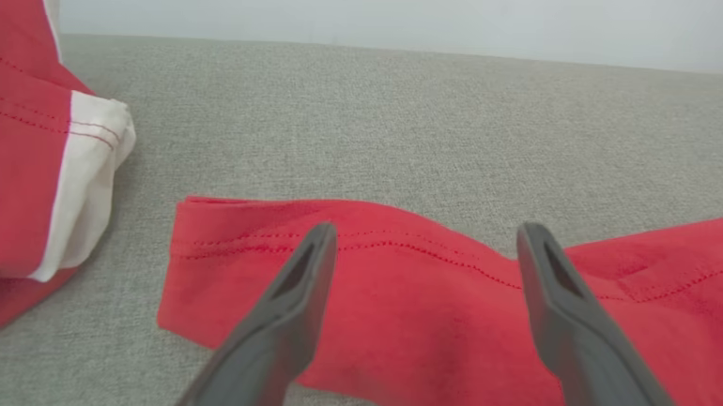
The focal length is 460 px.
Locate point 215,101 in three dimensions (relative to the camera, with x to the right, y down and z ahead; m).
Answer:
(-0.080, -0.056, 0.269)

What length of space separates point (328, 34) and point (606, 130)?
0.31 meters

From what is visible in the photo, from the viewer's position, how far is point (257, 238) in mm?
145

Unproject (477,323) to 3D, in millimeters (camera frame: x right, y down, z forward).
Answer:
(37, 39, 141)

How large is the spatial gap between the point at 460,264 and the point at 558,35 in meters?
0.48

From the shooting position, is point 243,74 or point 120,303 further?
point 243,74

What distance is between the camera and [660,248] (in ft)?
0.65

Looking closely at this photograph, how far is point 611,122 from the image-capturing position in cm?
31.1

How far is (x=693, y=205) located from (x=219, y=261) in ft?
0.89

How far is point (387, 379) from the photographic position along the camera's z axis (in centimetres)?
14.3

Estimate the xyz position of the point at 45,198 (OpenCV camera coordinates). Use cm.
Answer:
(-10.2, -0.1, 16.0)

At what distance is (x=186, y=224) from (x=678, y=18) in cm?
64.1

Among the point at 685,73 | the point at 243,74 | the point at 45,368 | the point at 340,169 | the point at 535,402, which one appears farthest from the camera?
the point at 685,73

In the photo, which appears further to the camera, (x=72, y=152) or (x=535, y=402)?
(x=72, y=152)

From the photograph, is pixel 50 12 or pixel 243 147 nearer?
pixel 50 12

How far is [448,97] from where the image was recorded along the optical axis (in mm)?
304

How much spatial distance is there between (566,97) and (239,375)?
0.33 meters

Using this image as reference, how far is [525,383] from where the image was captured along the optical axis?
13.5 cm

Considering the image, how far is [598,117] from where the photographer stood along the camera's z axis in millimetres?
314

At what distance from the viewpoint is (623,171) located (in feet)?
0.88

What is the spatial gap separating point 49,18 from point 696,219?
32.6 cm

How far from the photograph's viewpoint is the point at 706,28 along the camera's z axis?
54.0cm

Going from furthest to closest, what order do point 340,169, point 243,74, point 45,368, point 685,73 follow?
1. point 685,73
2. point 243,74
3. point 340,169
4. point 45,368
